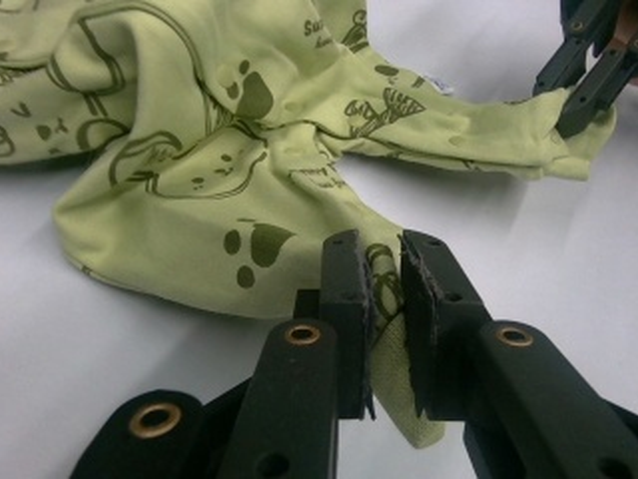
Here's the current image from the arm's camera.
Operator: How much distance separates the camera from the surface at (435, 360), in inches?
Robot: 3.0 inches
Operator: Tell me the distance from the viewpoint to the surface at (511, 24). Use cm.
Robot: 37.0 centimeters
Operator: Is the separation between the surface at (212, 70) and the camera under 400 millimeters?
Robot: yes
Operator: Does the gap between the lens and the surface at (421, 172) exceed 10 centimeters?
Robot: yes
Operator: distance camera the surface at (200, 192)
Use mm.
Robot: 168 millimeters
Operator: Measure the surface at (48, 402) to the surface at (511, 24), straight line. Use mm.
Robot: 419 millimeters
